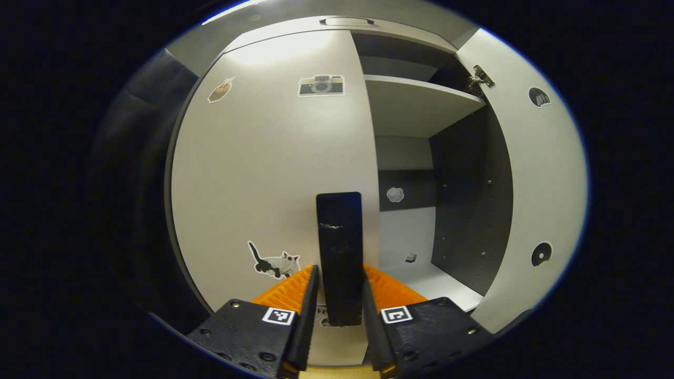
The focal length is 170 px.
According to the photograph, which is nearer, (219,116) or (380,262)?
(219,116)

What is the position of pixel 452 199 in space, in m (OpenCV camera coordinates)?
(0.292, 0.023, 0.352)

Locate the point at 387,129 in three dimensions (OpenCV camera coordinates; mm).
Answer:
(131, -180, 392)

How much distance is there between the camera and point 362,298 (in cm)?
10.2

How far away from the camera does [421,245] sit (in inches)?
17.57

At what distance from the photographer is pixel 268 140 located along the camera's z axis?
0.466 ft

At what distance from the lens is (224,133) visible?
14.2cm

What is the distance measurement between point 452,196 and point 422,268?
0.266 metres

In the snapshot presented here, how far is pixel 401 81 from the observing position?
186 millimetres

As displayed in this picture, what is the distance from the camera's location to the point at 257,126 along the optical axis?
0.467ft

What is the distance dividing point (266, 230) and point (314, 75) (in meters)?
0.192

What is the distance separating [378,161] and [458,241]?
1.063 ft

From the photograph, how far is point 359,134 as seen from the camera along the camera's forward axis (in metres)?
0.142

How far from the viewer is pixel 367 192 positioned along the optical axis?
0.464ft

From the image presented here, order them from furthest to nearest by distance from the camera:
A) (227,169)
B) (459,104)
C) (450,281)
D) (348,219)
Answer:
(450,281) → (459,104) → (227,169) → (348,219)

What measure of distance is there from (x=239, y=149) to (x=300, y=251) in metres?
0.126

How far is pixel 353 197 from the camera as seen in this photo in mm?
109

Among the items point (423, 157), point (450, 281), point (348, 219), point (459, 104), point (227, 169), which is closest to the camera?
point (348, 219)

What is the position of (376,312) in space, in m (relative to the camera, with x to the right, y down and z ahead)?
(0.020, 0.069, 0.062)

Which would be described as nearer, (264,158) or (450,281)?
(264,158)

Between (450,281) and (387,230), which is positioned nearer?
(450,281)

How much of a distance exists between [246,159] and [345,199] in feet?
0.346

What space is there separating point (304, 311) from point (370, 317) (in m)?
0.035
